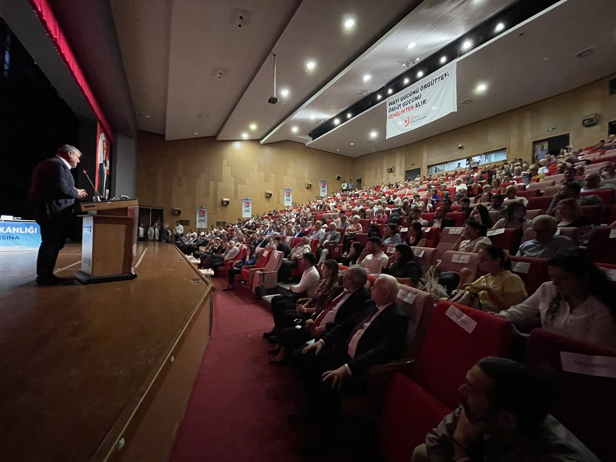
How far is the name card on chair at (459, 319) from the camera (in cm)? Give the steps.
Edge pixels: (447, 308), (474, 329)
Real size ≈ 13.2 cm
Size in pixels = √((474 − 447)² + (329 − 308)²) = 34 px
Focal length ≈ 290 px
Depth = focal length × real size ÷ size in pixels = 290 × 13.2 ÷ 34 = 112.6 cm
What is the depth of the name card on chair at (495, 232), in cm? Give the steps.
Edge pixels: (486, 234), (504, 230)
Real size ≈ 16.2 cm
Size in pixels = √((504 − 486)² + (234 − 230)²) = 18 px
Depth = focal length × real size ÷ size in pixels = 290 × 16.2 ÷ 18 = 261.0 cm
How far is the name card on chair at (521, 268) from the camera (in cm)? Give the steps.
Edge pixels: (512, 266), (529, 268)
Real size ≈ 10.6 cm
Size in pixels = √((529 − 512)² + (268 − 266)²) = 17 px
Depth = focal length × real size ÷ size in pixels = 290 × 10.6 ÷ 17 = 180.8 cm
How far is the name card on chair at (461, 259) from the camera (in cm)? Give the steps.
Edge pixels: (451, 257), (470, 259)
Real size ≈ 14.5 cm
Size in pixels = √((470 − 451)² + (259 − 257)²) = 19 px
Depth = focal length × real size ÷ size in pixels = 290 × 14.5 ÷ 19 = 221.3 cm
